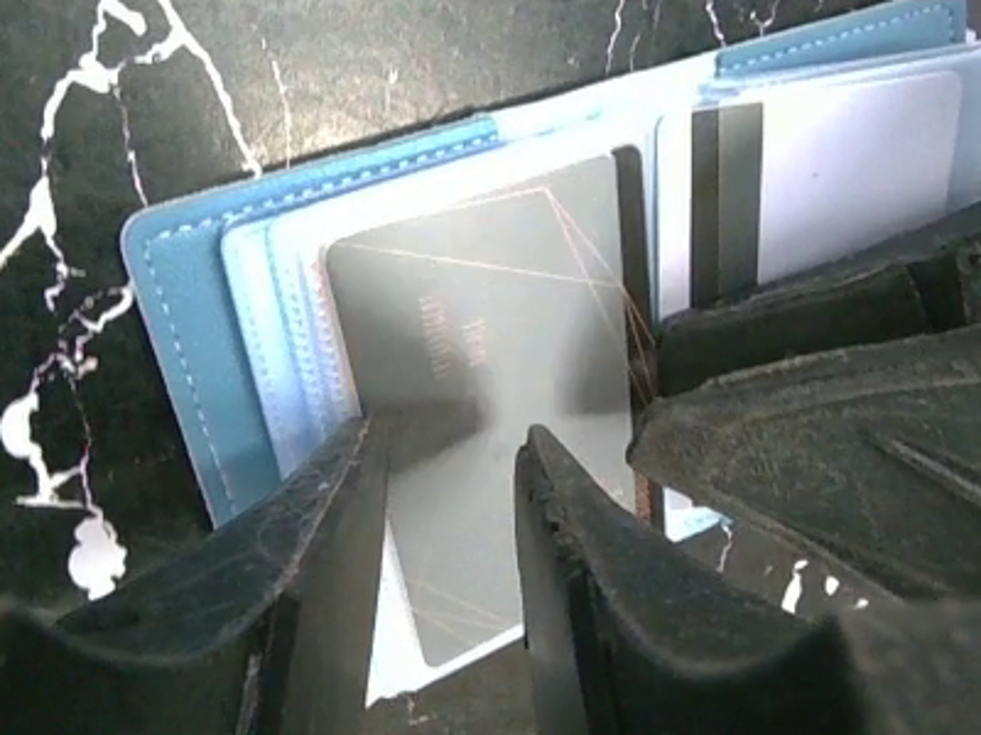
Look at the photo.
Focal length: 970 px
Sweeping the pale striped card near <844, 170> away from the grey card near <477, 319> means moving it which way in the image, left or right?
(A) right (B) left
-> A
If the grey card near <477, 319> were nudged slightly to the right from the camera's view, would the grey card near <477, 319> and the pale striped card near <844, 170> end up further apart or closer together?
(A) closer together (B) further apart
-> A
